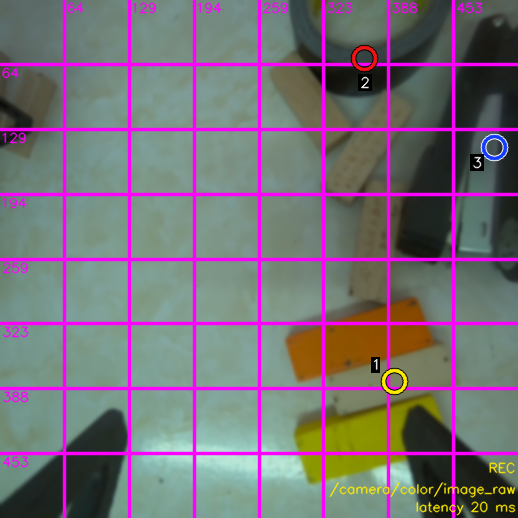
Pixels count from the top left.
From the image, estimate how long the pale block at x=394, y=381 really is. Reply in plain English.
I'd guess 7.5 centimetres.
